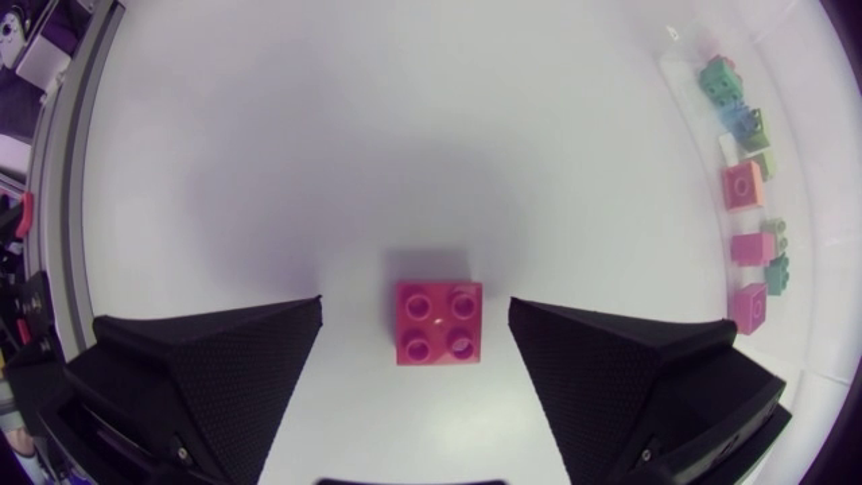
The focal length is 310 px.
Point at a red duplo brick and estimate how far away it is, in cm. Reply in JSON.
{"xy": [438, 324], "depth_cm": 10.5}
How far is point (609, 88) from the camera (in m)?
0.142
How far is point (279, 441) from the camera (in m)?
0.116
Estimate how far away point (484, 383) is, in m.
0.124
